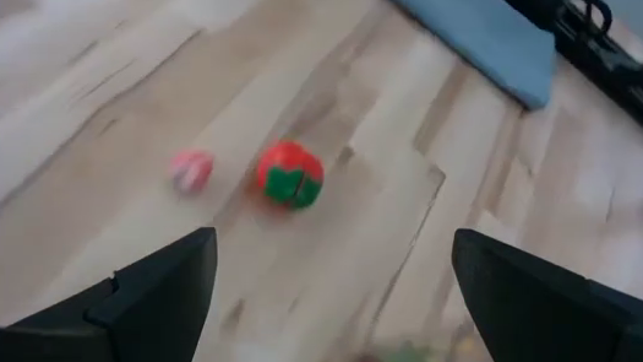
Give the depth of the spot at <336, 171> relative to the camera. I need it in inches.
I'd say 12.0 in.
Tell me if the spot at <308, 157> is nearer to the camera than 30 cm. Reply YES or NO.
YES.
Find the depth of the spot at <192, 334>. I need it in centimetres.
Approximately 8.7 cm.
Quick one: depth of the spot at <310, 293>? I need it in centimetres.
26.2 cm, roughly.
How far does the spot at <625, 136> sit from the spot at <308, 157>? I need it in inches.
Best guess: 17.8 in.
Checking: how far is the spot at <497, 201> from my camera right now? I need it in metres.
Maybe 0.366 m.
